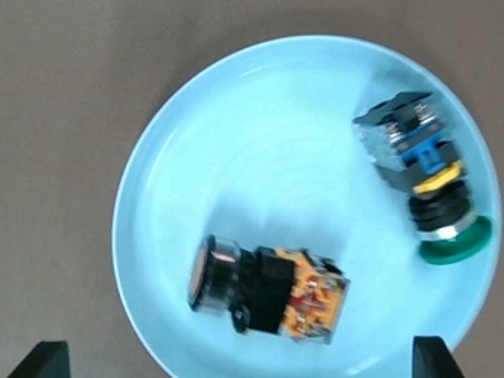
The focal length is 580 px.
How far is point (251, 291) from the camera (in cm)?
25.8
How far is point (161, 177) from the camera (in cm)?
26.9
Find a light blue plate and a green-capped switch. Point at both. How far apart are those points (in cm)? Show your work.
Light blue plate: at (156, 201), depth: about 27.0 cm
Green-capped switch: at (426, 179), depth: about 26.0 cm
Offset in the image plane: about 12.3 cm
Depth offset = 27.0 - 26.0 = 1.0 cm
Straight-line distance = sqrt(offset in the image plane^2 + depth offset^2) = sqrt(12.3^2 + 1.0^2) = 12.3 cm
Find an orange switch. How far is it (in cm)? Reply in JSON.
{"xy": [269, 291], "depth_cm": 25.7}
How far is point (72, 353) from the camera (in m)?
0.276
